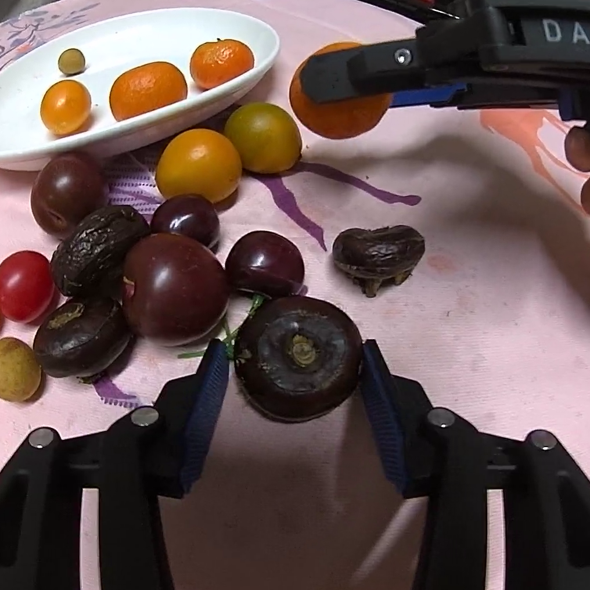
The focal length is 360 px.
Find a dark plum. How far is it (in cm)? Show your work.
Pixel: (262, 263)
Endpoints: (227, 255), (304, 271)
Apparent size = sqrt((304 - 227)**2 + (271 - 255)**2) = 79 px
Actual size ~ 2.9 cm
Distance = focal length * actual size / apparent size = 360 * 2.9 / 79 = 13.2 cm
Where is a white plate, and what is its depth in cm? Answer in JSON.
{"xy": [1, 130], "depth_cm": 18.9}
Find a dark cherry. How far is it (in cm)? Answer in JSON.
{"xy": [69, 187], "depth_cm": 13.3}
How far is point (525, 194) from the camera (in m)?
0.19
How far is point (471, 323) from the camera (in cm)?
13.7
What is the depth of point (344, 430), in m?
0.11
